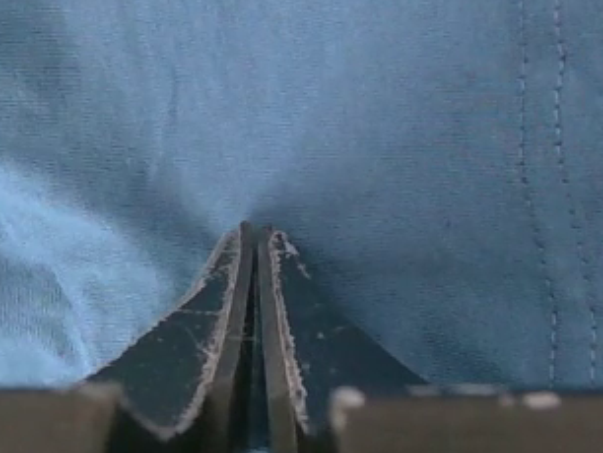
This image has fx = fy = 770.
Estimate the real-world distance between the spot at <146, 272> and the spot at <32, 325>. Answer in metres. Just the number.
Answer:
0.033
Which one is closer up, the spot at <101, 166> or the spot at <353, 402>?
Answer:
spot at <353, 402>
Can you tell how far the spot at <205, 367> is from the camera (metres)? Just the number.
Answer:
0.084
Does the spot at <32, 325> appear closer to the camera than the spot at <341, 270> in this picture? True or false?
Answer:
False
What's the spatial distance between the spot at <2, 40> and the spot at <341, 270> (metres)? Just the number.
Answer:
0.080
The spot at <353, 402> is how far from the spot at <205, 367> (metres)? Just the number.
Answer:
0.051
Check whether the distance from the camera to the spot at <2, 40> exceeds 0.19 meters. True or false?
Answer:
False
